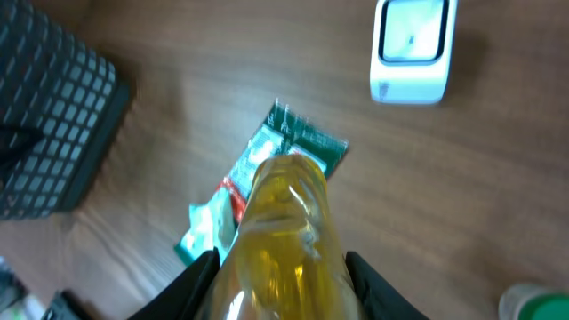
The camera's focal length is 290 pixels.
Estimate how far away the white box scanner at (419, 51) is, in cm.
32.8
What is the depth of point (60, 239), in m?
0.60
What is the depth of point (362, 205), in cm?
38.8
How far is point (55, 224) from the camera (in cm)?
61.7
